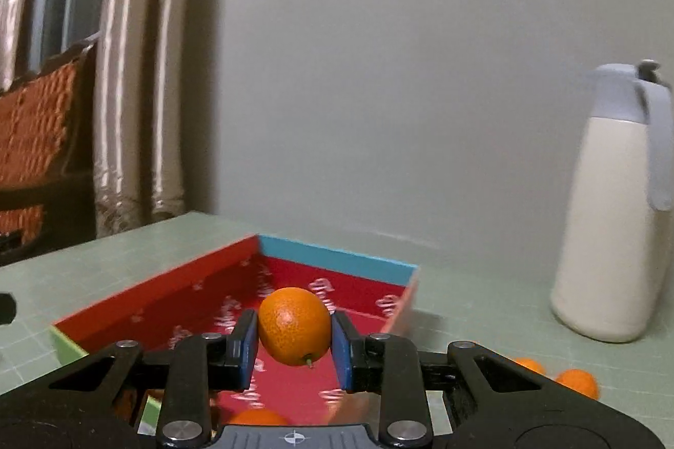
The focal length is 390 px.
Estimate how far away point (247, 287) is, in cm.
37.8
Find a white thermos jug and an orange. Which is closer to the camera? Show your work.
White thermos jug: at (615, 256), depth ~ 25.7 cm
Orange: at (293, 321), depth ~ 12.1 cm
Depths: 12.1 < 25.7
Closer to the camera: orange
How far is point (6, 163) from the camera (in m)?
0.989
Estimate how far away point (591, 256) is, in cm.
28.1
